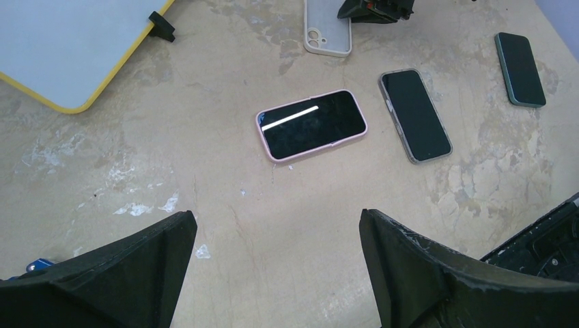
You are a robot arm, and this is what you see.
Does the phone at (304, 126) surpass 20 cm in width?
No.
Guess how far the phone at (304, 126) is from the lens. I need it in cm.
40.0 cm from the camera.
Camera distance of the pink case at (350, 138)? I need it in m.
It's about 0.410 m away.
